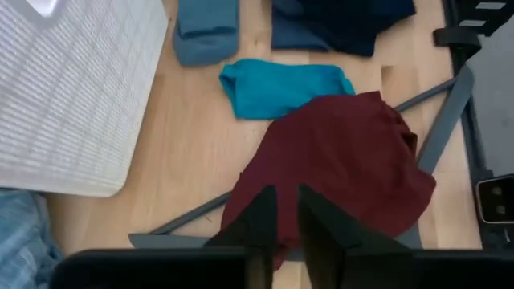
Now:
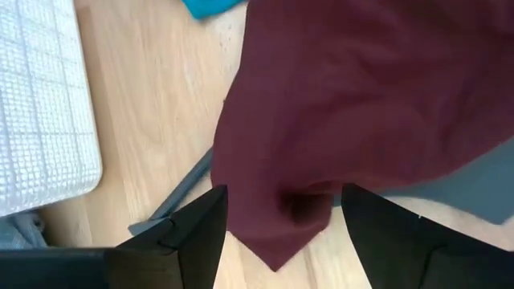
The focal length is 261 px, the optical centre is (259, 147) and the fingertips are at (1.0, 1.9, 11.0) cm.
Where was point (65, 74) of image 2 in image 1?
[125, 102]
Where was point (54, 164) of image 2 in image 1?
[101, 167]
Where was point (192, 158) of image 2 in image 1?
[198, 200]
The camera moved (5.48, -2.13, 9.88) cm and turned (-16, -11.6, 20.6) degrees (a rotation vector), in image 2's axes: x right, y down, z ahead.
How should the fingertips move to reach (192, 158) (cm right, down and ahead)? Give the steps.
Match in image 1: (198, 200)
Lens distortion: small
With the camera's turn undone = (198, 200) rotated by (16, 11.6, -20.6) degrees = (261, 135)
Parallax in x = 261 − 192 = 69 px
Pixels from centre = 261 − 259 = 2 px
Depth = (focal length × move right − pixels from centre × move ahead) ÷ parallax = (261 × 5.48 − 2 × 9.88) ÷ 69 = (1430.28 − 19.76) ÷ 69 = 1410.52 ÷ 69 = 20.4 cm
Right of the camera = (x − centre x) × depth ÷ focal length = (192 − 259) × 20.4 ÷ 261 = -5.2 cm
Down from the camera = (y − centre y) × depth ÷ focal length = (158 − 147) × 20.4 ÷ 261 = 0.9 cm
Offset = (right, down, depth) − fingertips = (-5.2, 0.9, 20.4) − (1.0, 1.9, 11.0) = (-6.2, -1.0, 9.4) cm
Between the fingers? no
